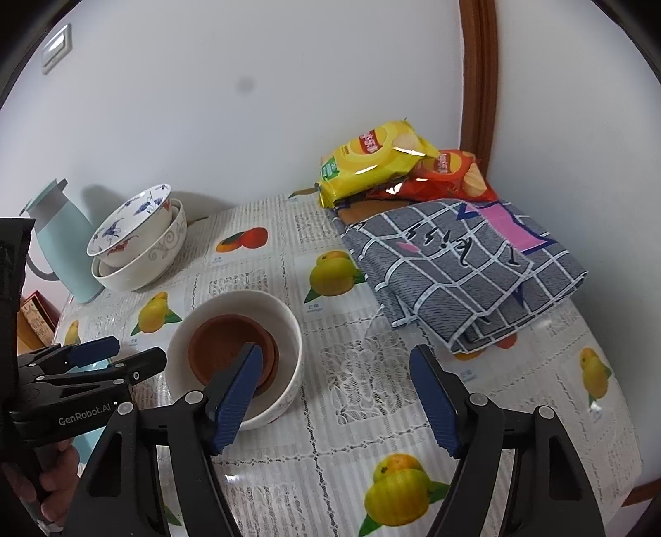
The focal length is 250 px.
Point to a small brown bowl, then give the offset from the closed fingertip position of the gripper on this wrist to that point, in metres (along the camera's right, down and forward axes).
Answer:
(223, 343), offset (-0.094, 0.015, 0.063)

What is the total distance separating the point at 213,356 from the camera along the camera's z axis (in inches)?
7.20

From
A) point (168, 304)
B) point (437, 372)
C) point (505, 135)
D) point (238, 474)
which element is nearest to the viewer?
point (437, 372)

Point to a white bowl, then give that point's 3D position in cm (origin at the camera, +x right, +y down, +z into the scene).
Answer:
(289,326), at (-3.6, 3.5, 19.5)

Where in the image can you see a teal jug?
[62, 244]

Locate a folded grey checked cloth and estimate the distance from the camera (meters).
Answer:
(463, 264), 0.248 meters

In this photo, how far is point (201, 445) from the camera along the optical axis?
54mm

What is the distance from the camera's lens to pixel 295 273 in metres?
0.300

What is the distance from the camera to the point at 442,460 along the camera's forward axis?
153 mm

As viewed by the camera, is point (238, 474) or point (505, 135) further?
point (505, 135)

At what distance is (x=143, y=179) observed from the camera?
34.7cm

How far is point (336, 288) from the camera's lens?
0.929 feet

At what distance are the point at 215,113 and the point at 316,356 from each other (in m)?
0.402

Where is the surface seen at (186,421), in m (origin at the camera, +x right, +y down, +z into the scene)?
(-0.046, 0.043, 0.060)

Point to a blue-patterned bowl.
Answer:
(132, 223)

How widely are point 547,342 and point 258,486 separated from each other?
31.2 cm

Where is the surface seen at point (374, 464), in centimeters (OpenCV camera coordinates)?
(3.0, 14.3, 16.1)

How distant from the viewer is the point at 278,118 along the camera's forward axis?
36.1cm

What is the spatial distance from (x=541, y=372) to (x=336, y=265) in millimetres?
260

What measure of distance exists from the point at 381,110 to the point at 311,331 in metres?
0.409

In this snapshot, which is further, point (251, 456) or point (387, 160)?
point (387, 160)

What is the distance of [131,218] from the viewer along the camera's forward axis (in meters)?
0.348
